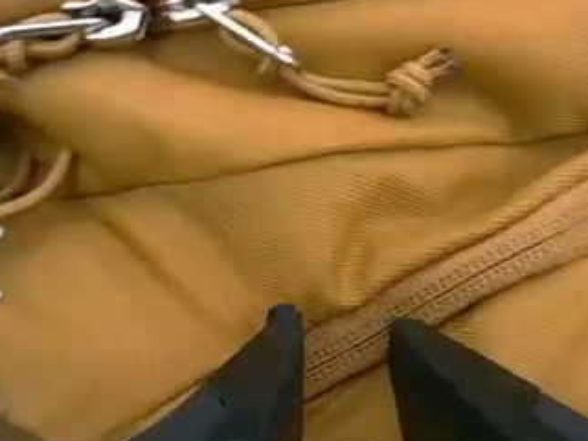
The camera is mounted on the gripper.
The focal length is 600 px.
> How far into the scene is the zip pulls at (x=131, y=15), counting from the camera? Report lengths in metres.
About 0.115 metres
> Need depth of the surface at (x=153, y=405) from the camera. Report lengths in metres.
About 0.114 metres
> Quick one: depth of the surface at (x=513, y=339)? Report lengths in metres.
About 0.112 metres
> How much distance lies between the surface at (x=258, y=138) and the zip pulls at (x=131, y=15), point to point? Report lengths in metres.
About 0.034 metres
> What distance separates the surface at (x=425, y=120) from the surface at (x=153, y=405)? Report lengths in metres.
About 0.078 metres
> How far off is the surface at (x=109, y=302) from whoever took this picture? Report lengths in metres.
About 0.119 metres
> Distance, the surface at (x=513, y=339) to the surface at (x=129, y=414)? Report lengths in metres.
About 0.075 metres
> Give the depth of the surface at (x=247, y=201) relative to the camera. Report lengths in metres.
About 0.117 metres
